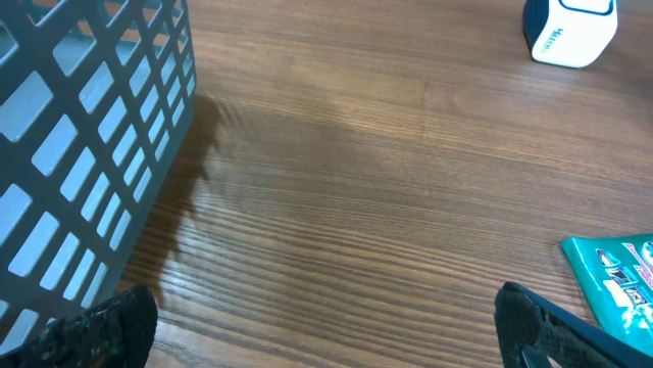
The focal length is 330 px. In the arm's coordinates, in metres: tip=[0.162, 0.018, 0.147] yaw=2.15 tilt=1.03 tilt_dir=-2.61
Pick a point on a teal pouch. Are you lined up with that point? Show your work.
Teal pouch: at (610, 262)
Going straight down, the gripper lands at: (303, 358)
Offset right in the image: about 0.258 m
Offset up in the image: about 0.076 m
Image right, in the arm's axes = (cos(yaw), sin(yaw)) = (cos(2.15), sin(2.15)) = (-0.547, 0.837)
Image up, in the arm's axes = (-sin(yaw), cos(yaw)) = (-0.837, -0.547)
Move = offset right * image right + offset up * image up = 0.258 * (-0.547, 0.837) + 0.076 * (-0.837, -0.547) = (-0.205, 0.174) m
Goal = tip + move = (0.162, 0.018) + (-0.205, 0.174) = (-0.043, 0.192) m
Length of the move = sqrt((-0.205)^2 + 0.174^2) = 0.269 m
Lined up (within 0.02 m)? 0.269 >= 0.02, so no
